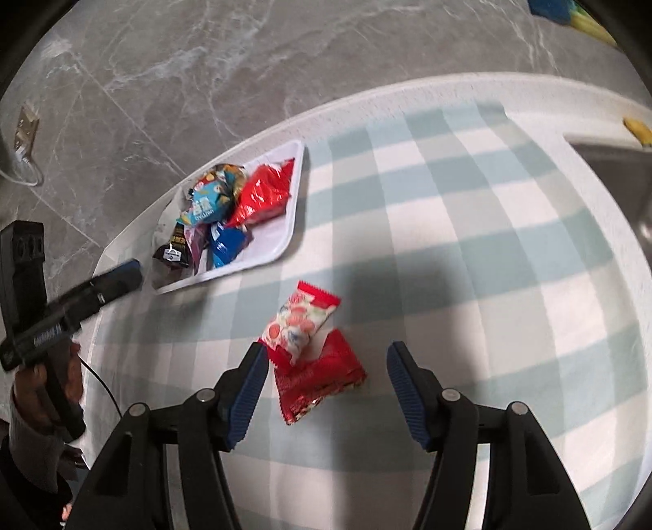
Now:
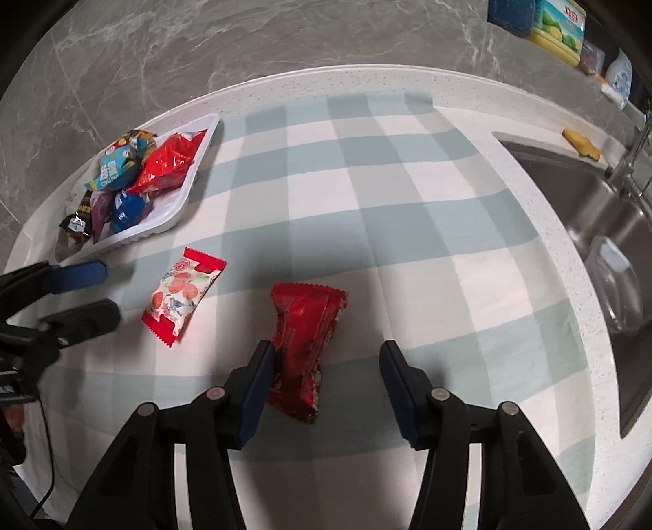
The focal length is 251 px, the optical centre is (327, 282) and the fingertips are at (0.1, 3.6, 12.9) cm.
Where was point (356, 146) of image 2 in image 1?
[444, 169]
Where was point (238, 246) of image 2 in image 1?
[348, 280]
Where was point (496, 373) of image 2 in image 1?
[571, 396]
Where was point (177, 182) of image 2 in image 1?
[275, 214]
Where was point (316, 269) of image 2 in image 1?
[423, 304]
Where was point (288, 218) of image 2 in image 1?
[394, 251]
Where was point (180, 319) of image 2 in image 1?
[297, 351]
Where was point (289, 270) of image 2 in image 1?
[399, 305]
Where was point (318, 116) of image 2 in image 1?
[401, 137]
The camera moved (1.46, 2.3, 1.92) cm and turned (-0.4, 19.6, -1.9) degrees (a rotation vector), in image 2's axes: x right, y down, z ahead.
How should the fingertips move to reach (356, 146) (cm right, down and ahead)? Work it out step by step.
In image 1: (444, 169)
Lens distortion: significant, but it mostly cancels in the depth
Without the rotation = (444, 169) rotated by (0.4, -19.6, 1.9) degrees = (354, 180)
Shift in y = 180 - 146 = 34 px
Pixels from centre = 180 - 282 = -102 px
Depth = (focal length * move down - pixels from centre * move ahead) / shift = (251 * 2.3 - (-102) * 1.92) / 34 = (577.3 - (-195.84)) / 34 = 773.14 / 34 = 22.7 cm
Right of the camera ~ 2.9 cm
Down from the camera ~ -13.8 cm
Offset = (right, down, depth) - fingertips = (2.9, -13.8, 22.7) - (0.1, 3.6, 12.9) = (2.8, -17.4, 9.8) cm
Between the fingers? no
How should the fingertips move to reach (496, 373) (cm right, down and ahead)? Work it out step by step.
In image 1: (571, 396)
Lens distortion: too large to triangulate
Estimated depth ~ 11.8 cm
Right of the camera ~ 10.2 cm
Down from the camera ~ 5.5 cm
Offset = (right, down, depth) - fingertips = (10.2, 5.5, 11.8) - (0.1, 3.6, 12.9) = (10.1, 1.9, -1.1) cm
Between the fingers? no
